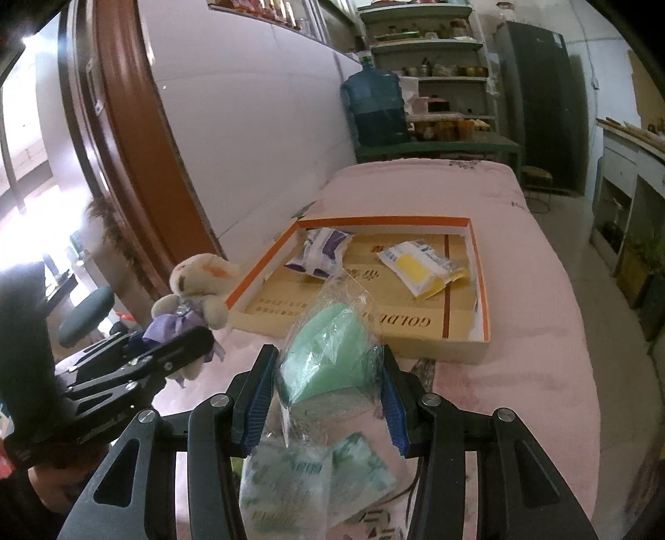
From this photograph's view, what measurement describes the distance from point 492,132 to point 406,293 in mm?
1492

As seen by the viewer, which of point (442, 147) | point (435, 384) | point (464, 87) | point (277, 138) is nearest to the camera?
point (435, 384)

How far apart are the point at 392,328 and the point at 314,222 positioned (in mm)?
253

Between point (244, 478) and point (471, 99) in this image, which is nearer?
point (244, 478)

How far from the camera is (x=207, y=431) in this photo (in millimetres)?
60

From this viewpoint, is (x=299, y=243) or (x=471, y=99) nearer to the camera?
(x=299, y=243)

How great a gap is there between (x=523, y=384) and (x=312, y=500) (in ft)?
0.638

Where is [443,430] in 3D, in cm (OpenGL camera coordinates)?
(3.3, -4.3, -6.1)

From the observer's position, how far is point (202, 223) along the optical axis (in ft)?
1.208

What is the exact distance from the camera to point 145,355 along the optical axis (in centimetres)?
11.6

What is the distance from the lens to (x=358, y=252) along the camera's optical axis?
0.379 meters

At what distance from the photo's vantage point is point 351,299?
0.127 m

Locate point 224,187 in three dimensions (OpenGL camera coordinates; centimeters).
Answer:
(-18.5, 16.9, -40.5)

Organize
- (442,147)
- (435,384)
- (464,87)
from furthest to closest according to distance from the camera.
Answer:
(464,87)
(442,147)
(435,384)

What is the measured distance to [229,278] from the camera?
0.185 metres

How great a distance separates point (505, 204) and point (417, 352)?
40.4cm

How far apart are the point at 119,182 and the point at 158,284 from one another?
7.77 inches

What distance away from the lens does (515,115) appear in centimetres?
131.6

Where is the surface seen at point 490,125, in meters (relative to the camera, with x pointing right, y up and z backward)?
(1.308, 1.284, -1.481)

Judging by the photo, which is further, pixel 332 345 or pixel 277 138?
pixel 277 138

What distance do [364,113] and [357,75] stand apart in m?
0.202

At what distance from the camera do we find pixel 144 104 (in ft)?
0.725

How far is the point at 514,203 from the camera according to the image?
401 mm
